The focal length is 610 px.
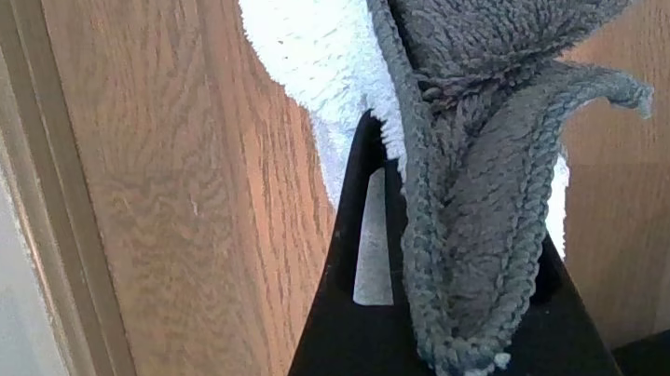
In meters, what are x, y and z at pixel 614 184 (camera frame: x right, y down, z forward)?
(0.227, -0.003, 0.476)

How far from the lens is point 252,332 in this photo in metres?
0.598

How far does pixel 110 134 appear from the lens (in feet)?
1.653

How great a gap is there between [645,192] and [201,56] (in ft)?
1.212

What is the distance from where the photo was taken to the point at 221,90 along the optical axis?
47.9cm

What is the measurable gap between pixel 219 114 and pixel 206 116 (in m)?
0.011

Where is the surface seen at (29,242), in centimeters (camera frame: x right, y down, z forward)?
(-23.1, 4.1, 47.7)

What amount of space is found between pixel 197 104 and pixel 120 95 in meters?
0.060

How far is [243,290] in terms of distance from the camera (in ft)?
1.883

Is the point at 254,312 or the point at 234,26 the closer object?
the point at 234,26

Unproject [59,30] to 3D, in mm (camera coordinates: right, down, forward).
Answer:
(-207, -120, 462)

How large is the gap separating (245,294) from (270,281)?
0.029 m

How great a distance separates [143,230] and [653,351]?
1.436ft

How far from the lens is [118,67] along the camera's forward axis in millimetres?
475

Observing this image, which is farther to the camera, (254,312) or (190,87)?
(254,312)

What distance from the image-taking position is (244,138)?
498mm

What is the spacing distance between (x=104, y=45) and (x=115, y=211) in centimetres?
15.0

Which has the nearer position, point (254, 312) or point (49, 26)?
point (49, 26)

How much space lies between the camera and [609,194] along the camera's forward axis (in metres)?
0.480

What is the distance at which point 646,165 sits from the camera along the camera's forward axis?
0.467m

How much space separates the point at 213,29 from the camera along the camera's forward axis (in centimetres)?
45.5
